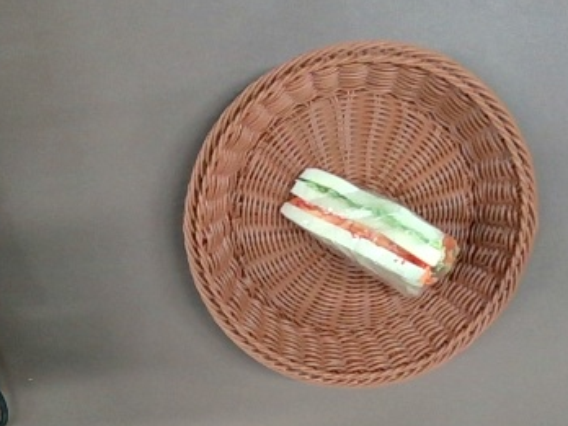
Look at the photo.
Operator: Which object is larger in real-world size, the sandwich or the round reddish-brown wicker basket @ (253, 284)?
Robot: round reddish-brown wicker basket
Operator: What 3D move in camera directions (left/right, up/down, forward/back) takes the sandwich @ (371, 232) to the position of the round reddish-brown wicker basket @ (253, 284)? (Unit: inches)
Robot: 3.4 to the left / 1.6 down / 3.8 forward
